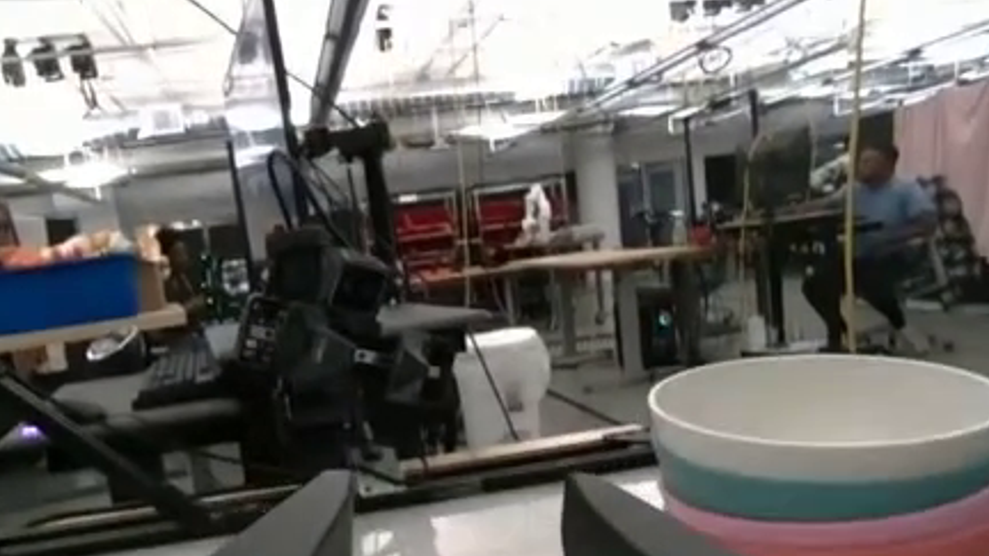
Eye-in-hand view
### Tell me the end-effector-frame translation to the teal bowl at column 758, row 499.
Right by 151 millimetres, then down by 105 millimetres, then forward by 186 millimetres.

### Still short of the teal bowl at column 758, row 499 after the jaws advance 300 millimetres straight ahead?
Nope.

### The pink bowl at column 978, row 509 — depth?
About 304 millimetres.

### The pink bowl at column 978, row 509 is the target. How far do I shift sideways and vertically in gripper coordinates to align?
Right by 235 millimetres, then down by 101 millimetres.

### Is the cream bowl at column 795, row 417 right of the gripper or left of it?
Right.

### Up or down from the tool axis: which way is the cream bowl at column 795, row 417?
Down.

